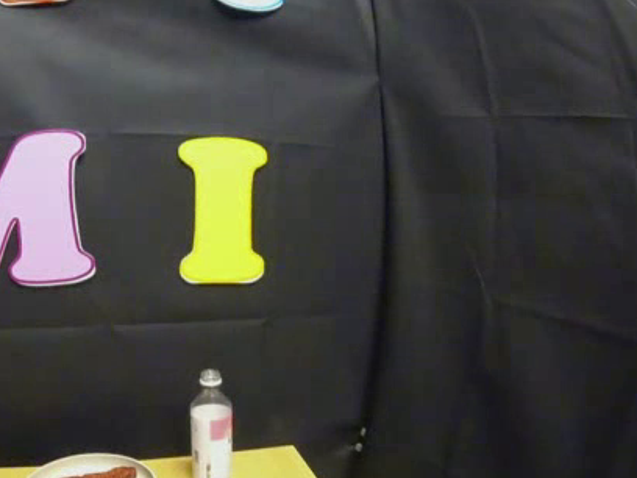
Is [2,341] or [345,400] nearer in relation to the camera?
[2,341]

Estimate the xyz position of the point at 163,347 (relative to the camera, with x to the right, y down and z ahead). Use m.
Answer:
(-0.274, 0.218, 0.833)

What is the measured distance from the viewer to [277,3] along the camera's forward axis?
1008 millimetres

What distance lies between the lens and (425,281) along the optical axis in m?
0.965

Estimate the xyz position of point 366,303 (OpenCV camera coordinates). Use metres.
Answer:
(0.100, 0.145, 1.027)

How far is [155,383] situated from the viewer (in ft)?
2.702

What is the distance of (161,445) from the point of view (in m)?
0.823

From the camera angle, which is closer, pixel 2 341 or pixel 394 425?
pixel 2 341

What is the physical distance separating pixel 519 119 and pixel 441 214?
0.270m

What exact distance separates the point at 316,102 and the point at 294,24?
22.1 cm

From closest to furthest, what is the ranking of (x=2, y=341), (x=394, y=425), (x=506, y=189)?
(x=2, y=341) → (x=506, y=189) → (x=394, y=425)

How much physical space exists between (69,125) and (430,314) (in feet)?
2.489

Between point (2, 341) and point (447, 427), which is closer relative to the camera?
point (2, 341)

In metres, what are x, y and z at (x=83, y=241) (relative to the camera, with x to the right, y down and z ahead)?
(-0.391, -0.006, 0.781)

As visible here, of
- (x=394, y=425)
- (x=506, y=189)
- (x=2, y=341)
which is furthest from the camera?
(x=394, y=425)

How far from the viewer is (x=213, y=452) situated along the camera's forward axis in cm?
62.3

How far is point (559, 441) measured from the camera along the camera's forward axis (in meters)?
0.694

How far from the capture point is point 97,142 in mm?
803

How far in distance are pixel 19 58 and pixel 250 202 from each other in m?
0.527

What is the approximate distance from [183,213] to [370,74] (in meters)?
0.572

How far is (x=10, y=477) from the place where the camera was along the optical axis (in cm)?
57.1

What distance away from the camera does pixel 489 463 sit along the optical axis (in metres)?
0.784
